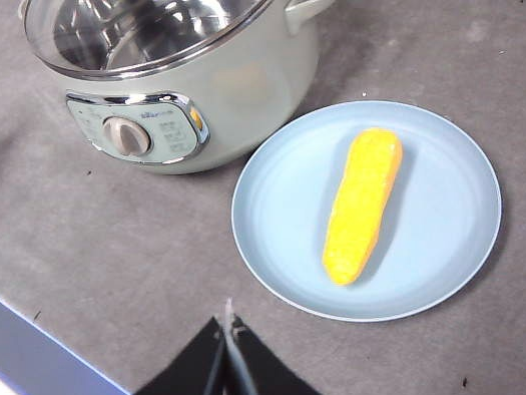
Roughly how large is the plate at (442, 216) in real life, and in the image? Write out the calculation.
Physical span ≈ 19.9 cm
Edge pixels: (231, 211), (501, 211)
Span in the image = 501 - 231 = 270 px
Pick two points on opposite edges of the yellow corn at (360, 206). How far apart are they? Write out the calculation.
Physical span ≈ 3.5 cm
Edge pixels: (336, 199), (382, 213)
Span in the image = sqrt((382 - 336)^2 + (213 - 199)^2) = 48 px
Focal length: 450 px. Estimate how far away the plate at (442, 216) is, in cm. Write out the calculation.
Depth = focal length * physical span / span in the image = 450 * 19.9 / 270 = 33.2 cm
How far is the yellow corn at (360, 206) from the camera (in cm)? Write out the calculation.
Depth = focal length * physical span / span in the image = 450 * 3.5 / 48 = 32.8 cm
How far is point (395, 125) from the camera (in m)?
0.392
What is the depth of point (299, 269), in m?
0.359
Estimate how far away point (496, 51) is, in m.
0.417
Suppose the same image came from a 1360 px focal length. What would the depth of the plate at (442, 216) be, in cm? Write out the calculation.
Depth = focal length * physical span / span in the image = 1360 * 19.9 / 270 = 100.2 cm
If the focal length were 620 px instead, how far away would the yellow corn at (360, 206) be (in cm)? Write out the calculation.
Depth = focal length * physical span / span in the image = 620 * 3.5 / 48 = 45.2 cm
